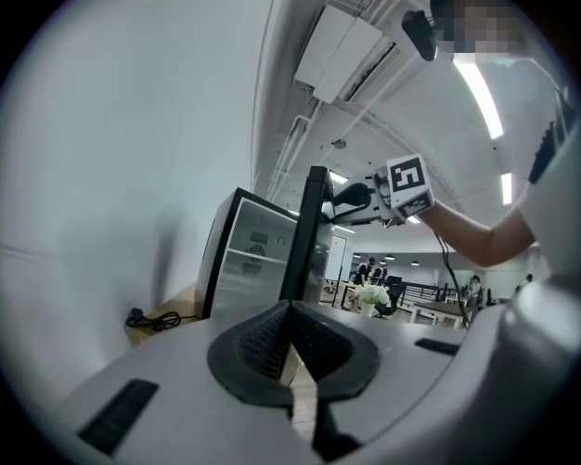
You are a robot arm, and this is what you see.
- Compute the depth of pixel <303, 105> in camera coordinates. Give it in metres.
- Maybe 1.946 m.
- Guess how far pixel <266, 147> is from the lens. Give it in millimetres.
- The depth is 2799 mm.
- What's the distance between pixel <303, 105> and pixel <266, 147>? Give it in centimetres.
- About 118.3 cm.
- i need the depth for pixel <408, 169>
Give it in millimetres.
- 161 mm or so.
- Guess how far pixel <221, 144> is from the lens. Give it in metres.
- It's about 0.672 m away.
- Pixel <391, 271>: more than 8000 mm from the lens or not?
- no
